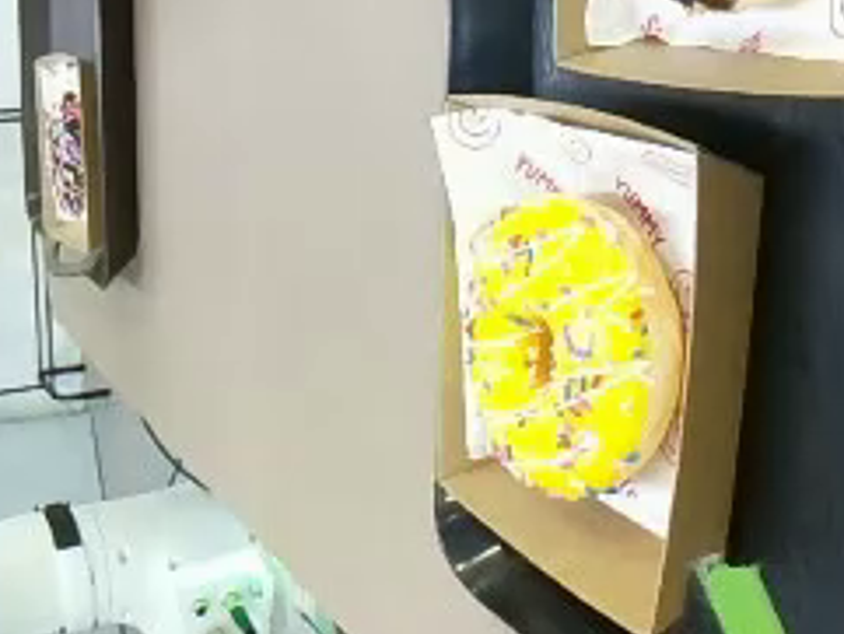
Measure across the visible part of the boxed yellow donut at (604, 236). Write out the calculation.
Real size ≈ 14.9 cm
Edge pixels: (565, 588), (599, 112)
Apparent size = √((599 - 565)² + (588 - 112)²) = 477 px
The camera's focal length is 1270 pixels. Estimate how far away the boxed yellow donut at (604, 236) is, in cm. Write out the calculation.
Depth = focal length × real size / apparent size = 1270 × 14.9 / 477 = 39.7 cm
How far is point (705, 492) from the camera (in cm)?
34.6
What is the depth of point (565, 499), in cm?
40.0
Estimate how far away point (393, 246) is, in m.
0.561
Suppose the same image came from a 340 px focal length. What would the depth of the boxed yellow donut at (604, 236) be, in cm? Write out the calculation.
Depth = focal length × real size / apparent size = 340 × 14.9 / 477 = 10.6 cm
